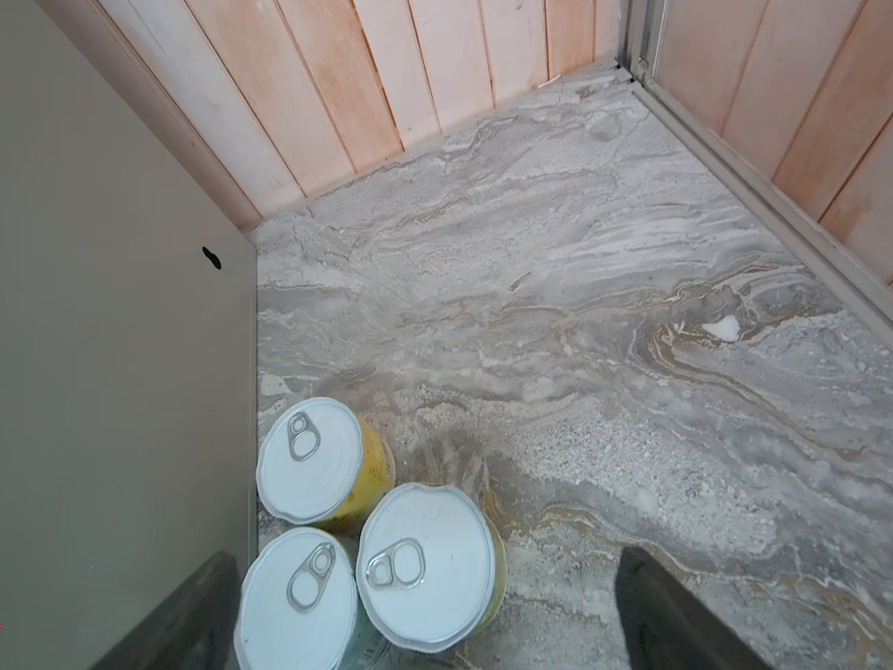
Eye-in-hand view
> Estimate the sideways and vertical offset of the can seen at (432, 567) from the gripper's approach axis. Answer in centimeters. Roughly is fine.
1 cm right, 11 cm down
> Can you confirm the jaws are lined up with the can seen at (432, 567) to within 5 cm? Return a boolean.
False
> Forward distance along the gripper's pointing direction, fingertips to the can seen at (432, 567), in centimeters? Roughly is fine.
8 cm
